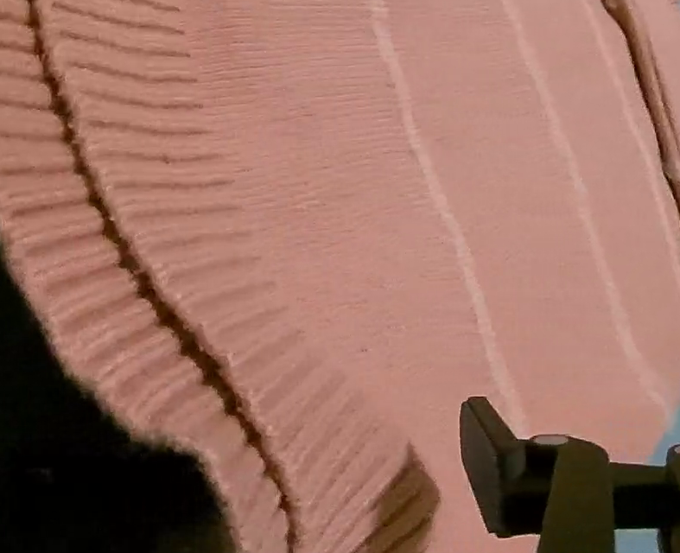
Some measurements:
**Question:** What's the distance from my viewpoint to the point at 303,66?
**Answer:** 0.174 m.

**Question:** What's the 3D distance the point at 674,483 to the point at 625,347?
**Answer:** 0.198 m.

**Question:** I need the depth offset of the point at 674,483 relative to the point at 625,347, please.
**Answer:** -0.182 m.

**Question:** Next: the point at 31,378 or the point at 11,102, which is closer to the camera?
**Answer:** The point at 11,102.

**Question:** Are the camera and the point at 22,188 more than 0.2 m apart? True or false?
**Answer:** False.

